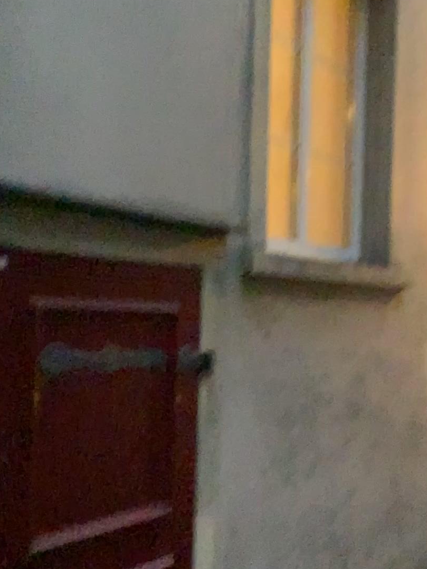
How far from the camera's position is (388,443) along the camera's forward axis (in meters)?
4.38

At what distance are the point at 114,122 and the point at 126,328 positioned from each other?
694 millimetres

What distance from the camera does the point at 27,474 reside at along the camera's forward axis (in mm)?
2570

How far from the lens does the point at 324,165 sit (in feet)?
15.1

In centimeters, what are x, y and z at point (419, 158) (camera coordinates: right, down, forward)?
(115, -71, 464)

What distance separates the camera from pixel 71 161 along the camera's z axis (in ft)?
8.76

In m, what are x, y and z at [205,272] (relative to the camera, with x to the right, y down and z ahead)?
(-0.03, -0.05, 3.36)

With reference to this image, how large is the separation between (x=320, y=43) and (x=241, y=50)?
4.20 ft

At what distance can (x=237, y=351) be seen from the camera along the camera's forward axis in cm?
355

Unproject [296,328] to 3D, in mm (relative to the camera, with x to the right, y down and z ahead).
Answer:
(386, 202, 3880)

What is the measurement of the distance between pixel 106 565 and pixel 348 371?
1.81m

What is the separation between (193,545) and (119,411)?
735mm

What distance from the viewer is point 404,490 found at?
14.9 ft

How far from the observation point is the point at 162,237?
301 centimetres

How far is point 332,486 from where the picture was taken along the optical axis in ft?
13.3

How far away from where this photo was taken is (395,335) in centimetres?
448
